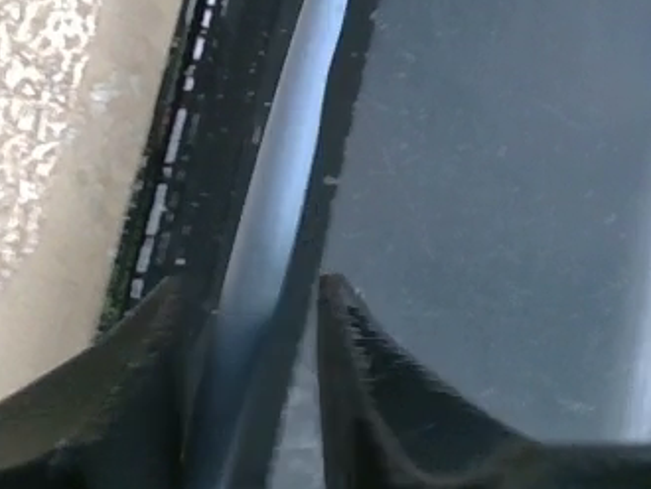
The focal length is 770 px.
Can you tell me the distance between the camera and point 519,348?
0.597 metres

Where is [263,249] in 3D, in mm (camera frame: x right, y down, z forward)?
(-10, 1, 123)

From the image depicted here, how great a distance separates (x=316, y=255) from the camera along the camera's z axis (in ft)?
1.467

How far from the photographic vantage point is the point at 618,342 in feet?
2.286

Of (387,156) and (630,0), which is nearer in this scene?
(387,156)

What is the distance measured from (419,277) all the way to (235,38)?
7.99 inches

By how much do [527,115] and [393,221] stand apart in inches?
6.42

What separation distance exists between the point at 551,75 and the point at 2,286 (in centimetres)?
43.6

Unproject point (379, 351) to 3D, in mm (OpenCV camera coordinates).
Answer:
(7, 14, 104)

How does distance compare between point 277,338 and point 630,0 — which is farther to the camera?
point 630,0

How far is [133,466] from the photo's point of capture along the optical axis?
88 millimetres

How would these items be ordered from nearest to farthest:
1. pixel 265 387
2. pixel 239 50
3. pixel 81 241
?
pixel 81 241, pixel 239 50, pixel 265 387

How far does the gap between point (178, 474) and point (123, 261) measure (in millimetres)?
266

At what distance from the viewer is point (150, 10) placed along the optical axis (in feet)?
1.216

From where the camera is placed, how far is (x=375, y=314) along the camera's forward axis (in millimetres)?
487

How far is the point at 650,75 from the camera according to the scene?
2.284ft

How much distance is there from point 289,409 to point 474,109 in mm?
242

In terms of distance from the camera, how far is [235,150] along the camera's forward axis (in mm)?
409

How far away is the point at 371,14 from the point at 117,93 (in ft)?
0.573

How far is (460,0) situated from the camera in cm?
51.6

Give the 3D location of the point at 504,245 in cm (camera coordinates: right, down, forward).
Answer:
(13.0, 0.0, 57.1)

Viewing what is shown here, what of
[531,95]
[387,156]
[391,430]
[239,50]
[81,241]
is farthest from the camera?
[531,95]

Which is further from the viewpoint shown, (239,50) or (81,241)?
(239,50)
